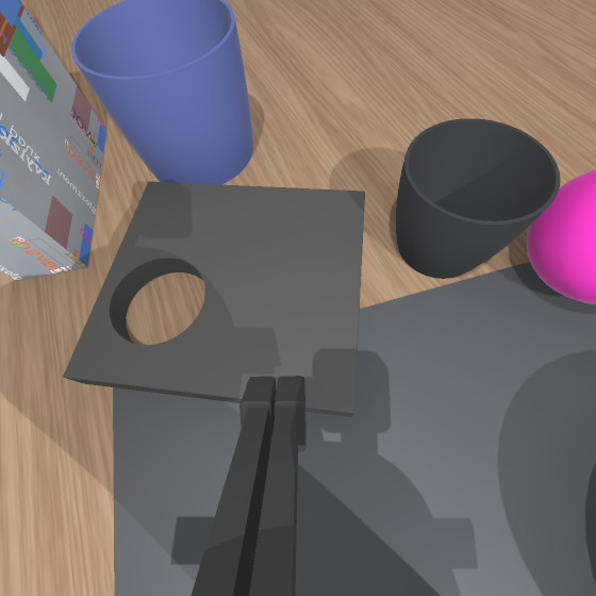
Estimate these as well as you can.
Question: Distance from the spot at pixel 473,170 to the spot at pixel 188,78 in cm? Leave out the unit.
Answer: 16.1

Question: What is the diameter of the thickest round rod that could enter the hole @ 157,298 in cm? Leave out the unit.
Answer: 5.3

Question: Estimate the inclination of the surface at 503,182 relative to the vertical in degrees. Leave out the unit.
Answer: 7

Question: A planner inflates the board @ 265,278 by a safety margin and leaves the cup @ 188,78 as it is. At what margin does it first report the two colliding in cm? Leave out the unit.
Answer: 0.7

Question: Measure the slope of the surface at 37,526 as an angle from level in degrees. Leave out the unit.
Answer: 0

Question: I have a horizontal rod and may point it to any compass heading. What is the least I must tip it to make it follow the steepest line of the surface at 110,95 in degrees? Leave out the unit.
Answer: 89

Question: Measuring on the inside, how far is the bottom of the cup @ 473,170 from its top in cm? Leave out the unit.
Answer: 5.7

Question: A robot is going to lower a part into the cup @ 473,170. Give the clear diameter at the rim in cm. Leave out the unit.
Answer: 6.3

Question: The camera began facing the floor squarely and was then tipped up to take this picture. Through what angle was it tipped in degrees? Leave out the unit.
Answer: 26

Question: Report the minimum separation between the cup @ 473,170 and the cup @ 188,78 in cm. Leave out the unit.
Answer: 10.9

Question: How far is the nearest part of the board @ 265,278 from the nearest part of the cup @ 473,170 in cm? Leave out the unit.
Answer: 1.8

